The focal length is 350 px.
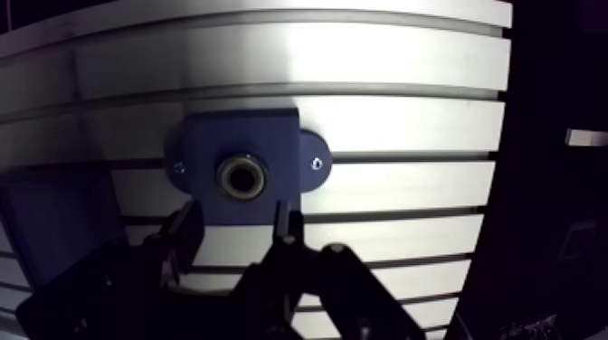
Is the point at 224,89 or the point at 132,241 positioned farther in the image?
the point at 132,241

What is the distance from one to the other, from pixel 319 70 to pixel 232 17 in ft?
0.229

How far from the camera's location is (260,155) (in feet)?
0.714

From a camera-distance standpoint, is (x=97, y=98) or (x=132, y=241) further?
(x=132, y=241)

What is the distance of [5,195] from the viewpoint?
232mm

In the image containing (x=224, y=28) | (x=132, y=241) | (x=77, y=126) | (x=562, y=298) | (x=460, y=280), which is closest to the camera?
(x=224, y=28)

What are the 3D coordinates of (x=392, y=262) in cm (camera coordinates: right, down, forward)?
(8.2, 7.4, 29.6)

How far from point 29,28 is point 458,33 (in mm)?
325

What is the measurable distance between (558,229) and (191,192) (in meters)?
1.971

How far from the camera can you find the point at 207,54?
21.3 centimetres

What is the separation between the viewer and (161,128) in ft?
0.765

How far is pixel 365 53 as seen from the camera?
217 mm

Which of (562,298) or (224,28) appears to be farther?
(562,298)

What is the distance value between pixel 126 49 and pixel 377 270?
0.884 feet

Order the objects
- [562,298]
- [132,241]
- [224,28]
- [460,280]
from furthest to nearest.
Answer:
1. [562,298]
2. [460,280]
3. [132,241]
4. [224,28]

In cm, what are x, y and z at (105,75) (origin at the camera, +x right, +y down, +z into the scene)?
(-14.1, -7.5, 21.4)

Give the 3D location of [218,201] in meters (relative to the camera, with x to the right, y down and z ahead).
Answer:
(-0.055, 0.015, 0.229)

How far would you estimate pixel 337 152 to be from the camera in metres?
0.252

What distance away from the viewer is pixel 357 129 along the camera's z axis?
0.239m

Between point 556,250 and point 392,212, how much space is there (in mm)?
1930

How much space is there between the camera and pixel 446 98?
231 mm

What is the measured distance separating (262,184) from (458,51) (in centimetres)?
16.5

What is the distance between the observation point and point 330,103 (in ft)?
0.757
